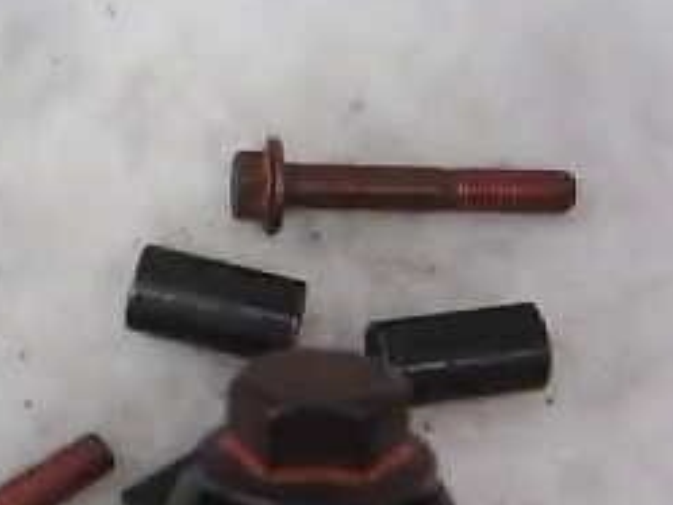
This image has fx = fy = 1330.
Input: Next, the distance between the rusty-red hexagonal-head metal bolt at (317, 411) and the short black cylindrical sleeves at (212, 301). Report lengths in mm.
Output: 172 millimeters.
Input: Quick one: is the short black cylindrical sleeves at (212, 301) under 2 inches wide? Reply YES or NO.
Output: YES.
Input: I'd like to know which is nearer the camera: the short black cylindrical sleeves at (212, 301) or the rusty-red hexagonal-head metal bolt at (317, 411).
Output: The rusty-red hexagonal-head metal bolt.
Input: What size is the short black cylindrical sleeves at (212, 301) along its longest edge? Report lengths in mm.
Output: 36 millimeters.
